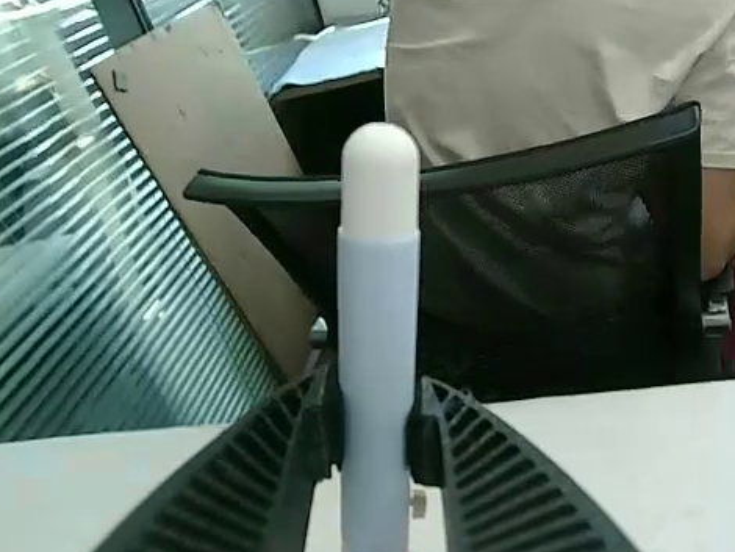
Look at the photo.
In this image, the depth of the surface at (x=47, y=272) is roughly 1019 mm.
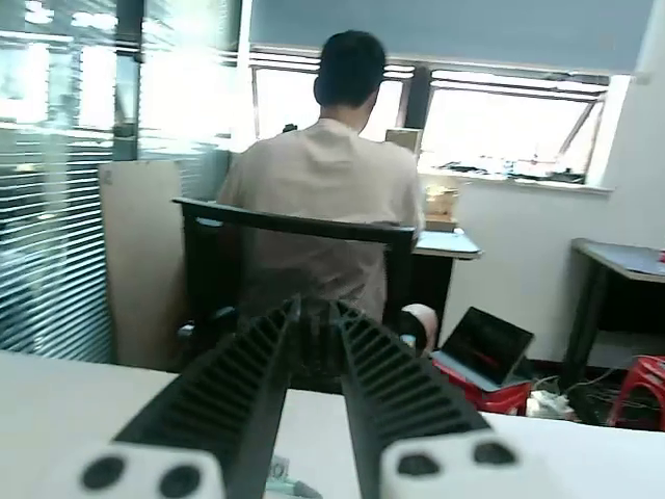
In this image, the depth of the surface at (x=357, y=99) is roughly 1103 mm.
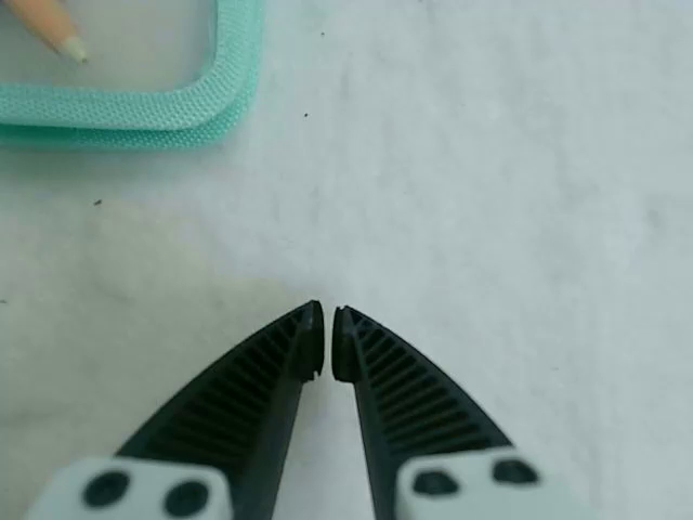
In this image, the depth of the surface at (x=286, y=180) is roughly 162 mm.
